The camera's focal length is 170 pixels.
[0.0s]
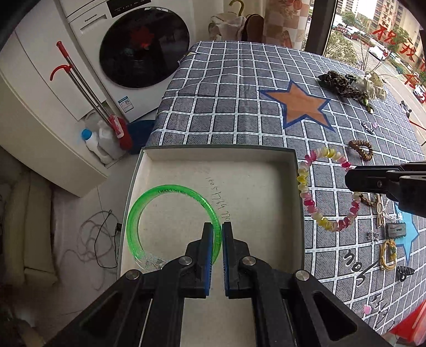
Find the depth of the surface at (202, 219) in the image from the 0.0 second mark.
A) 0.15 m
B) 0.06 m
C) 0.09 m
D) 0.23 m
D) 0.23 m
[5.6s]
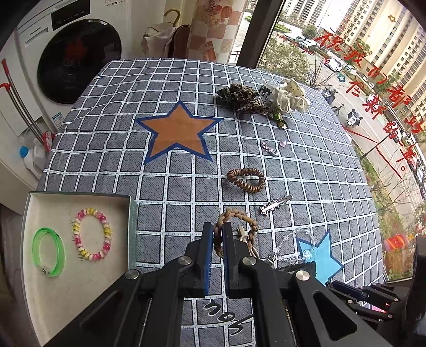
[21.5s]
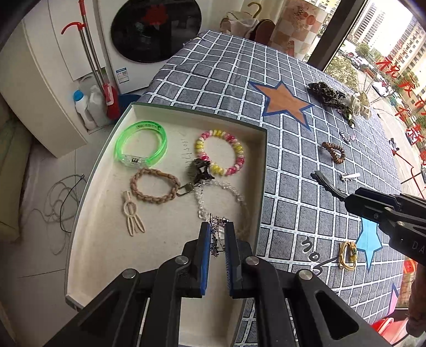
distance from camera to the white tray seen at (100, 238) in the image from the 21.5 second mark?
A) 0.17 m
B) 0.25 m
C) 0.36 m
A) 0.17 m
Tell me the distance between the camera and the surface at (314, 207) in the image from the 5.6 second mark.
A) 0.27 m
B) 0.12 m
A) 0.27 m
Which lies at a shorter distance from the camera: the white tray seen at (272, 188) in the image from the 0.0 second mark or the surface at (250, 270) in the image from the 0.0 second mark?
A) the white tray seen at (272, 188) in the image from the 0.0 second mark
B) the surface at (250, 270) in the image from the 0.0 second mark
B) the surface at (250, 270) in the image from the 0.0 second mark
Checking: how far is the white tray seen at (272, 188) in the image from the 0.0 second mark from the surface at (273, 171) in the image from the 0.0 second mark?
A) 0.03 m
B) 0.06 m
A) 0.03 m
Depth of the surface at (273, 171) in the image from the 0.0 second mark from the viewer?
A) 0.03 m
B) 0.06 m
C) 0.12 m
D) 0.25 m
D) 0.25 m
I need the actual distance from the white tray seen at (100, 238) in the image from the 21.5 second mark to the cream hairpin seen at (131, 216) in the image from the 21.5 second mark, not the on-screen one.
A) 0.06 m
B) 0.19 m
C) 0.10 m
A) 0.06 m
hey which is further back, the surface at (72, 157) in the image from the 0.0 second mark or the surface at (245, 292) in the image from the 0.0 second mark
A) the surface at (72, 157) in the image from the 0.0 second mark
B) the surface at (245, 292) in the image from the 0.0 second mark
A) the surface at (72, 157) in the image from the 0.0 second mark
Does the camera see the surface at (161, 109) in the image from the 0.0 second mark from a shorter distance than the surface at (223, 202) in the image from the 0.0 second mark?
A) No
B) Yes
A) No
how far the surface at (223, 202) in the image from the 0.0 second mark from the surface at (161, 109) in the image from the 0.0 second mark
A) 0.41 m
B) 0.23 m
B) 0.23 m
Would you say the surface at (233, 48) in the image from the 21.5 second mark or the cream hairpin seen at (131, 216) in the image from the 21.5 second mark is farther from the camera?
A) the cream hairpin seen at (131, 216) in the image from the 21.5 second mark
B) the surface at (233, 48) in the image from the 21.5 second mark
B) the surface at (233, 48) in the image from the 21.5 second mark
